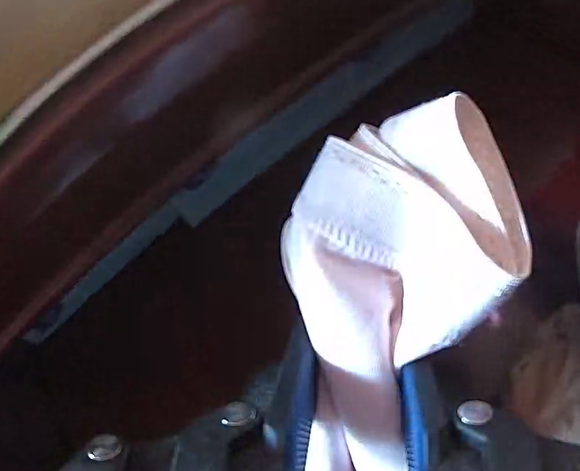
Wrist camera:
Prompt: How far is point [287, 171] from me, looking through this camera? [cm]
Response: Close to 28.8 centimeters.

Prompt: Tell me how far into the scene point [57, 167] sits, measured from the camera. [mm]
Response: Maybe 121 millimeters.

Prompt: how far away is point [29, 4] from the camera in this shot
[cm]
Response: 9.4 centimeters or so.

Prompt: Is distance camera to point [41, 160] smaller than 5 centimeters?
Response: no

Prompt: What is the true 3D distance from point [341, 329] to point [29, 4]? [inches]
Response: It's about 4.7 inches.

